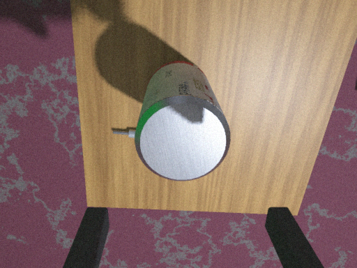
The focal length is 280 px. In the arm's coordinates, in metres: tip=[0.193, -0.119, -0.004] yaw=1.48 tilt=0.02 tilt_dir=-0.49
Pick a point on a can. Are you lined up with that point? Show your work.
Can: pixel (181, 124)
Going straight down, the gripper lands at: (182, 143)
Gap right in the picture ≈ -0.001 m
Gap up in the picture ≈ 0.014 m
Picture right, in the arm's axes = (cos(yaw), sin(yaw)) = (cos(1.48), sin(1.48)) = (0.091, 0.996)
Picture up, in the arm's axes = (-sin(yaw), cos(yaw)) = (-0.996, 0.091)
Move = gap right × picture right + gap up × picture up = -0.001 × (0.091, 0.996) + 0.014 × (-0.996, 0.091) = (-0.014, 0.000) m
Target = tip + move = (0.193, -0.119) + (-0.014, 0.000) = (0.179, -0.119) m
Distance to move = √((-0.014)² + 0.000²) = 0.014 m
Lined up (within 0.02 m)? 0.014 < 0.02, so yes
